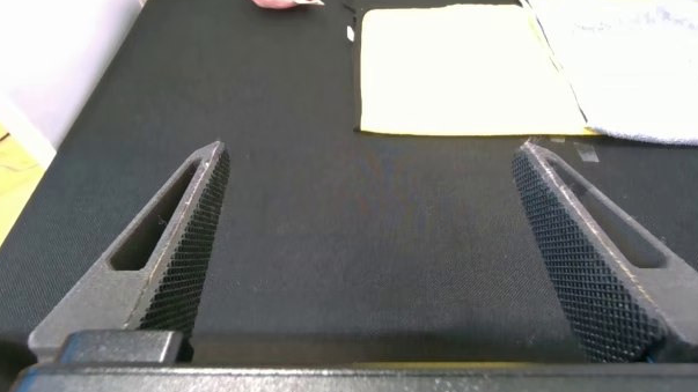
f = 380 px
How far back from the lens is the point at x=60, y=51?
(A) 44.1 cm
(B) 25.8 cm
(A) 44.1 cm

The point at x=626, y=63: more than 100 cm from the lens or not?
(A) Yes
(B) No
(B) No

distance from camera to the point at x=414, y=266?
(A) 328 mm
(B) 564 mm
(A) 328 mm

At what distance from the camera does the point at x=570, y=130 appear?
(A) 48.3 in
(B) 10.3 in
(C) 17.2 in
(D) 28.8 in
(C) 17.2 in

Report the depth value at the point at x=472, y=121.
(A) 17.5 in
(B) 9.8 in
(A) 17.5 in

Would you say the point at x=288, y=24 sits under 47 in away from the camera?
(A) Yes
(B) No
(A) Yes

